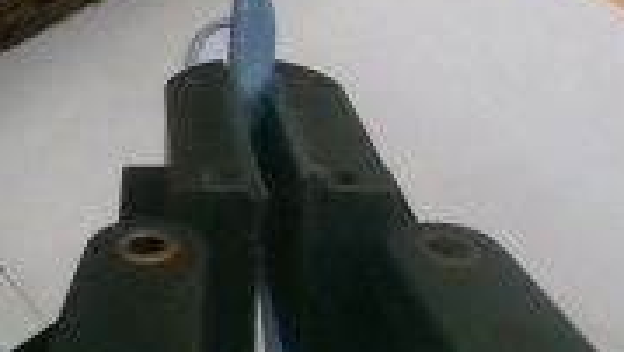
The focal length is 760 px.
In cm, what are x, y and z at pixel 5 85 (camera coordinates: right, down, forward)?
(-13.2, -3.8, 30.9)

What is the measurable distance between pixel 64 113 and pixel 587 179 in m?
0.213

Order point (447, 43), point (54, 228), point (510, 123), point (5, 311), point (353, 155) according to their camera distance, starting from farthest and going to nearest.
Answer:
point (447, 43) → point (510, 123) → point (54, 228) → point (5, 311) → point (353, 155)

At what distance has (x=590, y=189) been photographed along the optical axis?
32.4 centimetres

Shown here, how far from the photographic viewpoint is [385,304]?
2.95 inches

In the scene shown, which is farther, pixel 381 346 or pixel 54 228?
pixel 54 228

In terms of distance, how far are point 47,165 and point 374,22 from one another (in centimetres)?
16.7

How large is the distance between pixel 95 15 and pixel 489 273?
30.3cm

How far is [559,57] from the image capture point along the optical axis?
14.39 inches

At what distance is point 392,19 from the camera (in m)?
0.365

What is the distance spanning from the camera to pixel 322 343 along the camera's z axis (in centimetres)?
8.1

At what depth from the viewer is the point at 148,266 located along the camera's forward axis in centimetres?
6.7

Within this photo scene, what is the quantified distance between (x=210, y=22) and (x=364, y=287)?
286 millimetres

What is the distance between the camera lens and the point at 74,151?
296 millimetres

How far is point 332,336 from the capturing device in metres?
0.081

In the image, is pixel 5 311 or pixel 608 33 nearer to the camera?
pixel 5 311

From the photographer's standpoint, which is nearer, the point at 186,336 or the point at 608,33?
the point at 186,336

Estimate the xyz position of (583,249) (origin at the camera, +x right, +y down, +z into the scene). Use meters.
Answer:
(0.099, 0.026, 0.308)

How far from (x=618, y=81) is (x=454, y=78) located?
72 mm

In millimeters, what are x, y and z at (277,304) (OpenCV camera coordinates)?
(-4, 14, 86)

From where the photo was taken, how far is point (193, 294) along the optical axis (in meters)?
0.064

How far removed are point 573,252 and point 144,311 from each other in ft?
0.881

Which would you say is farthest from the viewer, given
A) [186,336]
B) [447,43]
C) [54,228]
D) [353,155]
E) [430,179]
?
[447,43]
